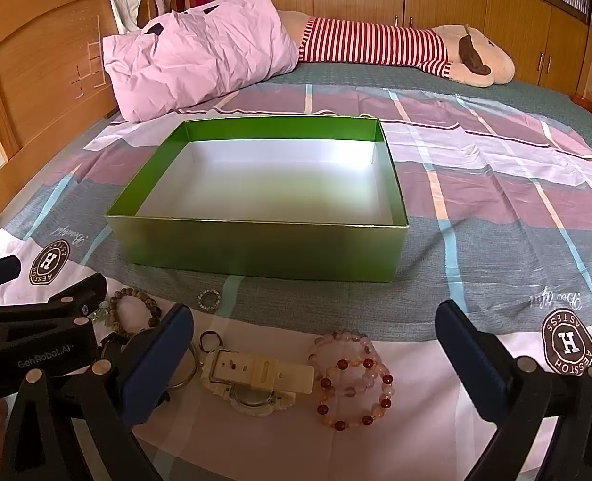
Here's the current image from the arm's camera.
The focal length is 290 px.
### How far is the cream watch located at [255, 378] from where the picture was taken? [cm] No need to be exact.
Roughly 15 cm

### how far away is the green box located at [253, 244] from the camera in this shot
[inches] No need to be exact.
Roughly 9 in

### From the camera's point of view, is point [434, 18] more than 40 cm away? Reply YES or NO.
YES

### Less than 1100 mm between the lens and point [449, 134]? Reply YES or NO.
YES

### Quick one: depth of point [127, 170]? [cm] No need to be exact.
Roughly 42 cm

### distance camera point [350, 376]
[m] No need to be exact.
Roughly 0.20 m

